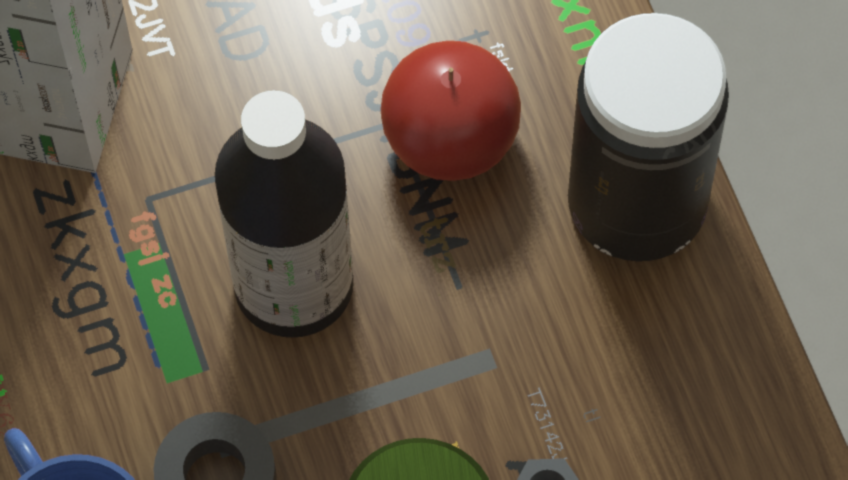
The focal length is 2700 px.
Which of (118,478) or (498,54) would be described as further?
(498,54)

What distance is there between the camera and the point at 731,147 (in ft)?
8.316

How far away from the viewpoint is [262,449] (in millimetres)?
1383

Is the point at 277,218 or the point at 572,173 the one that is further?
the point at 572,173

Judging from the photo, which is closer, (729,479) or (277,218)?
(277,218)

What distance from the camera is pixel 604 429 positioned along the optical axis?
140.6cm

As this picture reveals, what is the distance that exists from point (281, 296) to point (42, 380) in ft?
0.463

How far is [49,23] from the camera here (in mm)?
1327

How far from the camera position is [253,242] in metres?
1.331

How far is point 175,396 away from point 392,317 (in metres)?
0.122

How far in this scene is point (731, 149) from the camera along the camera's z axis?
2.534 m

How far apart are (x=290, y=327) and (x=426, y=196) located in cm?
11.1

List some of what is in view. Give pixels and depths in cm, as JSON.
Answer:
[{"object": "jar", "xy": [646, 136], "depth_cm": 131.9}]

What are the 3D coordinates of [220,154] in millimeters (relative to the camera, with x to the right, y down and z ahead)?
(-100, -42, 1328)

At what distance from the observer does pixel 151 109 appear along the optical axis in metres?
1.490

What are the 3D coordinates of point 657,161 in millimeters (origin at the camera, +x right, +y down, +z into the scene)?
(116, -39, 1335)

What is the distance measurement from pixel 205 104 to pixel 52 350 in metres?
0.166

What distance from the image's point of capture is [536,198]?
1.464 metres
